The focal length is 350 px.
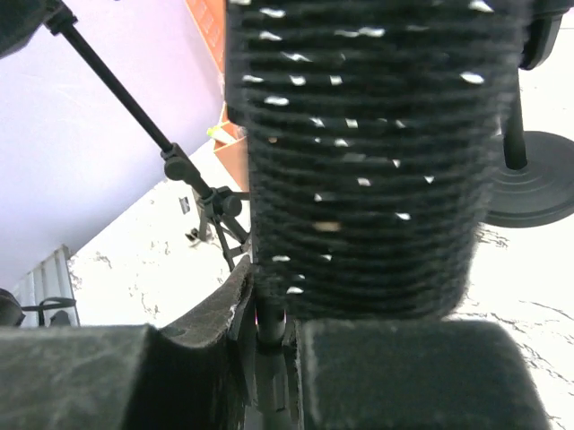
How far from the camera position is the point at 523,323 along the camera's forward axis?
0.816ft

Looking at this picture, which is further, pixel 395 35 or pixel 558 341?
pixel 558 341

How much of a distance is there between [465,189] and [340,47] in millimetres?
35

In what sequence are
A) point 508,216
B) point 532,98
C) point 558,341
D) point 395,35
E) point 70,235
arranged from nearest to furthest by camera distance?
1. point 395,35
2. point 558,341
3. point 508,216
4. point 532,98
5. point 70,235

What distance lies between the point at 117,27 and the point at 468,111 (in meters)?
0.668

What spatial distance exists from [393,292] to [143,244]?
1.752 feet

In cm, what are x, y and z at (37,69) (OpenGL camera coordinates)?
(-38.9, 22.8, -53.4)

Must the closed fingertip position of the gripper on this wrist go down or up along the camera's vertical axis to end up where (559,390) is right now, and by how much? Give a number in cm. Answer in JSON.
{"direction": "down", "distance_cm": 8.8}

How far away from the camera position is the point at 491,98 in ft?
0.199

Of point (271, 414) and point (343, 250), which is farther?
point (271, 414)

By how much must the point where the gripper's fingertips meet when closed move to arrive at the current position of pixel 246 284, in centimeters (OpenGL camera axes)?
(-0.7, -0.1, 4.2)

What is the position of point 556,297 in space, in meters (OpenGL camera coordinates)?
(0.192, -0.058, -0.250)

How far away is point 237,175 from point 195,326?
1.327 feet

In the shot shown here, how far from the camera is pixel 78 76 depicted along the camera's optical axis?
566 millimetres

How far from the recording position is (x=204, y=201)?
35.8 cm

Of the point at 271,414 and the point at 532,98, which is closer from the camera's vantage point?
the point at 271,414

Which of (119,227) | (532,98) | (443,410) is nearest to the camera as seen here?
(443,410)

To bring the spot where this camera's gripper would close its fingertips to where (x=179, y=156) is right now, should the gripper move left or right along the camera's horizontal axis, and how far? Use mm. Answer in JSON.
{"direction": "left", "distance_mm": 92}

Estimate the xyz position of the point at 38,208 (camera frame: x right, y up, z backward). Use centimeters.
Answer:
(-44.0, 1.6, -60.8)

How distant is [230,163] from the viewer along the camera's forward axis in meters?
0.455

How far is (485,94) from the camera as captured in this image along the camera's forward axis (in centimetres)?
6.0

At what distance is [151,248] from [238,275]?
0.450 m

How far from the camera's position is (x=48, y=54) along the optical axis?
1.753ft

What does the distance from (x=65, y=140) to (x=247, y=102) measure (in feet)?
2.144

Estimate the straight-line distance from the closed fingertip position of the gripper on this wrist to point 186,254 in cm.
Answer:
35.4

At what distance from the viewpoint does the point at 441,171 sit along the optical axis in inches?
2.46

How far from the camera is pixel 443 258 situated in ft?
0.230
